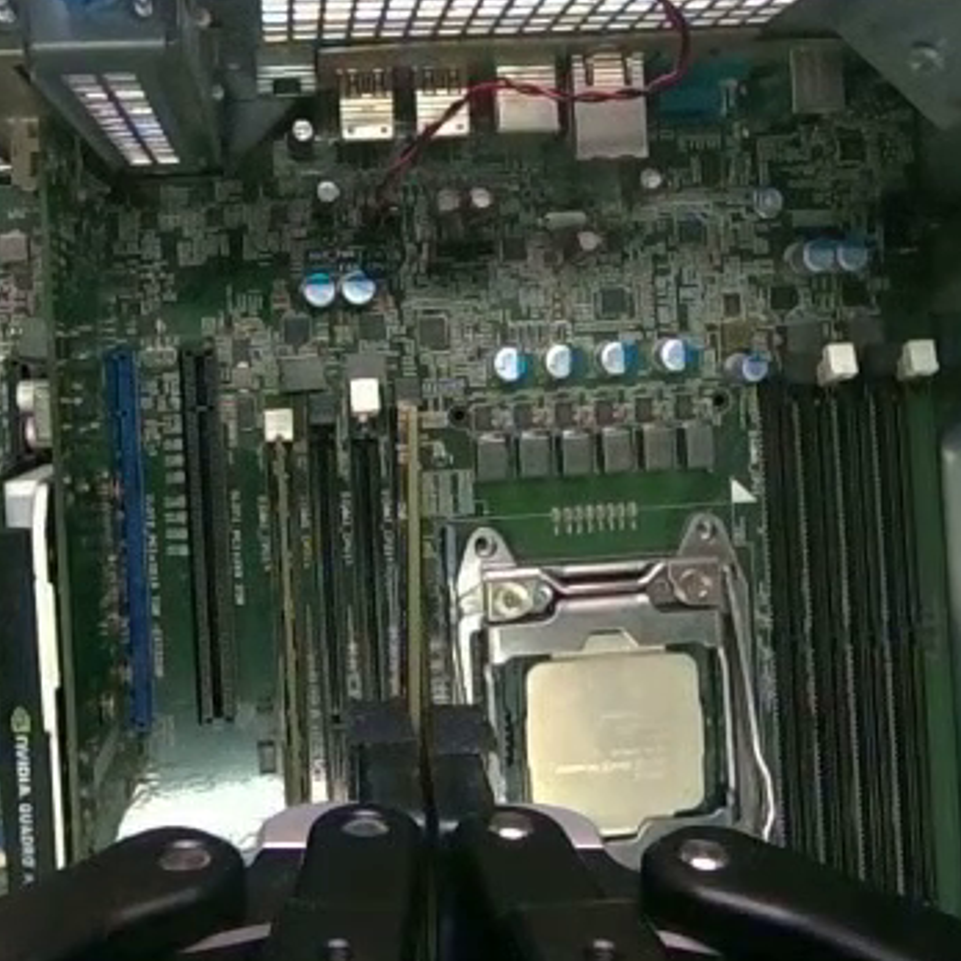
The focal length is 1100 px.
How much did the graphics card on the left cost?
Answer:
I can't tell its price from the photo.
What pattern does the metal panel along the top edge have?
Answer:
A grid of small openings
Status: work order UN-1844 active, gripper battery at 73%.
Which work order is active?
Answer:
The active work order is UN-1844.
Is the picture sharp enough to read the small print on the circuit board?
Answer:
No, the image is too soft to read most of the small print clearly.
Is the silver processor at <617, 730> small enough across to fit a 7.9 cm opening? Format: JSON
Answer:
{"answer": true}
